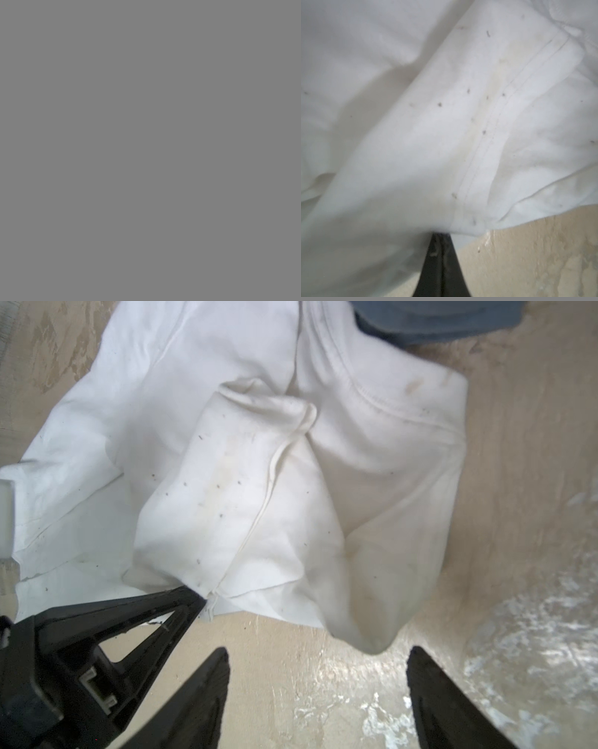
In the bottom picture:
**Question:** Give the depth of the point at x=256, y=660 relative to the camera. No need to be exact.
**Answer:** 18 centimeters

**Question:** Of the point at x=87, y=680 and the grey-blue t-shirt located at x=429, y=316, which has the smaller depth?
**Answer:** The grey-blue t-shirt located at x=429, y=316

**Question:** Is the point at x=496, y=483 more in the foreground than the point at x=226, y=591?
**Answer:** Yes

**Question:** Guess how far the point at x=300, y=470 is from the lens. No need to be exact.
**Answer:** 13 centimeters

